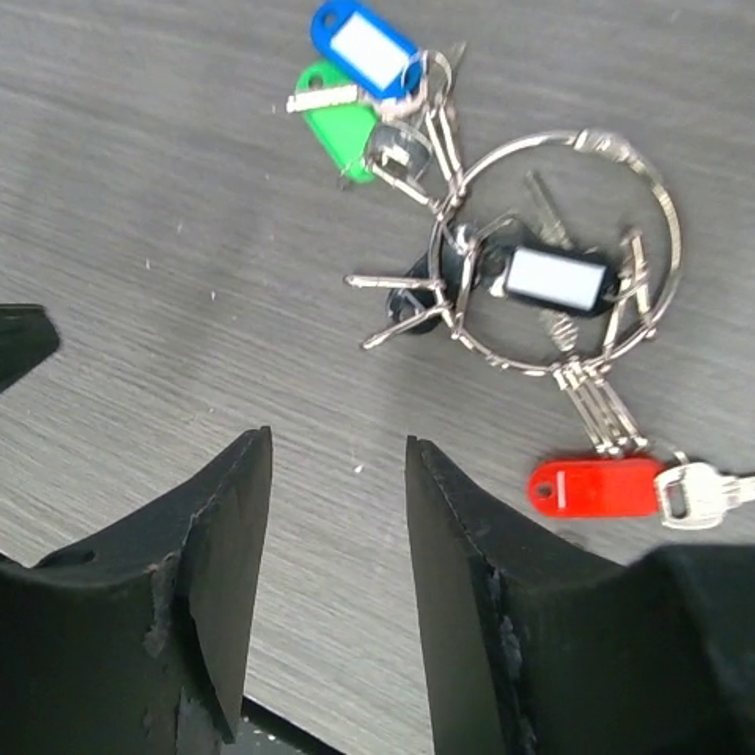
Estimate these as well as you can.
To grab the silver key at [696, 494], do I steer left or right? right
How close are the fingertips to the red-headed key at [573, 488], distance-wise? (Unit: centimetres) 11.0
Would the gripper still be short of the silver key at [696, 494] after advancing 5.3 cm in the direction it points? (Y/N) N
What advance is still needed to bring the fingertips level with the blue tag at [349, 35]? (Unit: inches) 6.1
